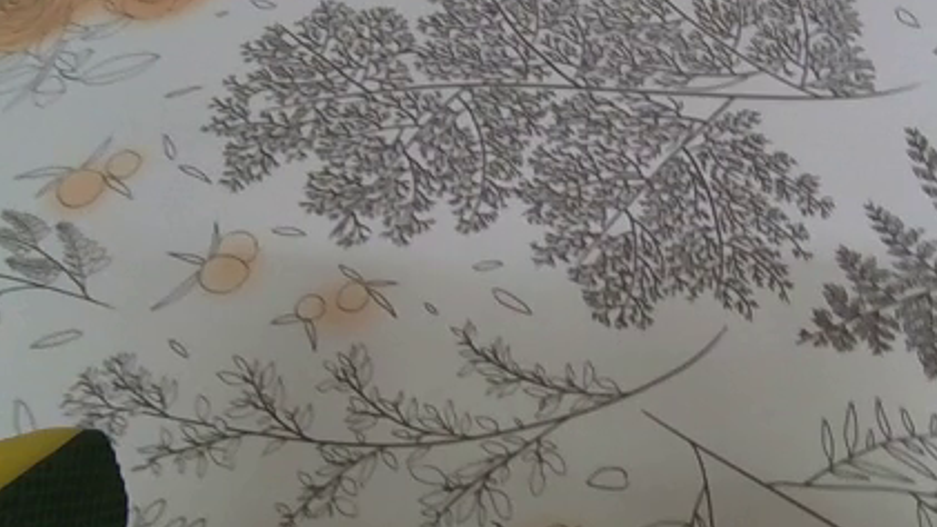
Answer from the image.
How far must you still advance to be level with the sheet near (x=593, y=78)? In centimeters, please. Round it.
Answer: Roughly 12 cm.
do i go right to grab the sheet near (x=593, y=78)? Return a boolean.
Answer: true
